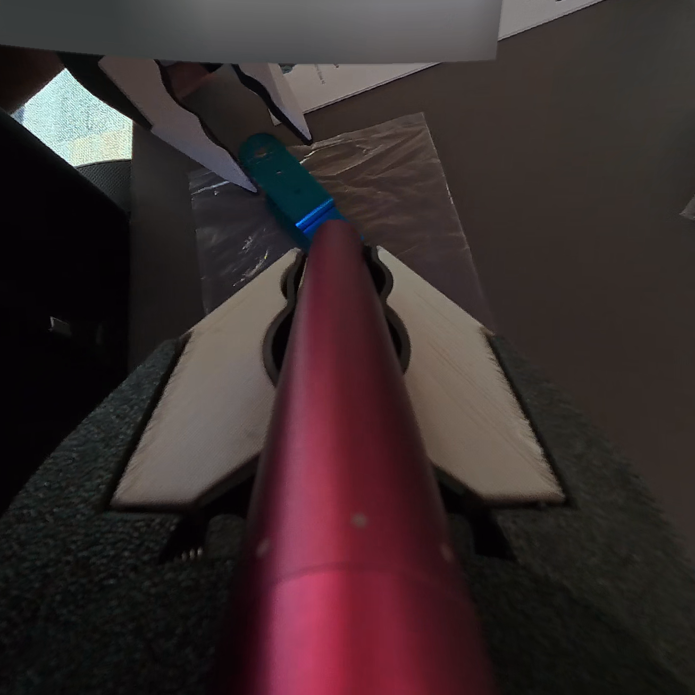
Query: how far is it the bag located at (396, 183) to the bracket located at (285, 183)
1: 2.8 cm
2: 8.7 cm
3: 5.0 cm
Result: 2: 8.7 cm
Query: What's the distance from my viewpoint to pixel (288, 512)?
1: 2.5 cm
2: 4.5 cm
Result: 2: 4.5 cm
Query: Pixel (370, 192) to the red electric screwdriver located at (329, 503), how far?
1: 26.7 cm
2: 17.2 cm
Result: 1: 26.7 cm
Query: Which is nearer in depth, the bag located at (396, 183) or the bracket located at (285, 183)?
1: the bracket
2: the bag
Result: 1: the bracket
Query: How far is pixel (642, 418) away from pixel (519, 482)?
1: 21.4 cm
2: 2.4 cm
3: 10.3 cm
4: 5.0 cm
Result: 1: 21.4 cm
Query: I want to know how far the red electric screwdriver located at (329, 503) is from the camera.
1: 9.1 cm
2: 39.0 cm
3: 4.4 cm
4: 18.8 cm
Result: 3: 4.4 cm
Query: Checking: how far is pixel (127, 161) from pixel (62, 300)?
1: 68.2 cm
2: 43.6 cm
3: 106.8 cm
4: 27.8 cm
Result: 4: 27.8 cm
